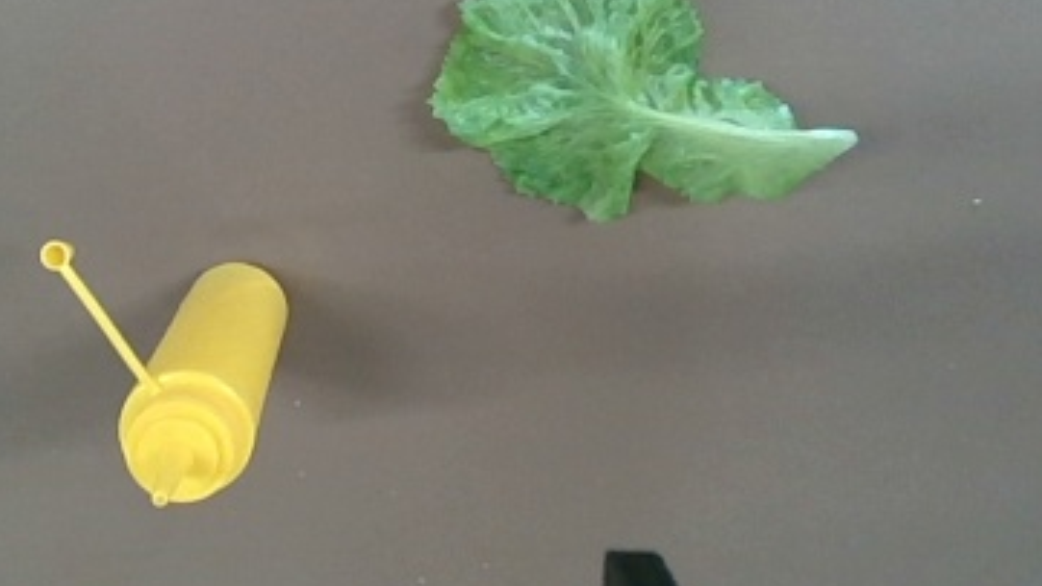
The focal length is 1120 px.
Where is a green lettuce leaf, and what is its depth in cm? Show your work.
Location: (572, 79)
Opposite edges: (550, 198), (701, 23)
Apparent size = sqrt((701 - 550)**2 + (198 - 23)**2) = 231 px
Actual size ~ 10.1 cm
Distance = focal length * actual size / apparent size = 1120 * 10.1 / 231 = 49.0 cm
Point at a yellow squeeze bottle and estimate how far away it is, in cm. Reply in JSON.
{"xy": [200, 388], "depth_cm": 38.5}
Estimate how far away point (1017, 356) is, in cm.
52.0
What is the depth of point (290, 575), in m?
0.555
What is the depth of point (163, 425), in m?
0.377
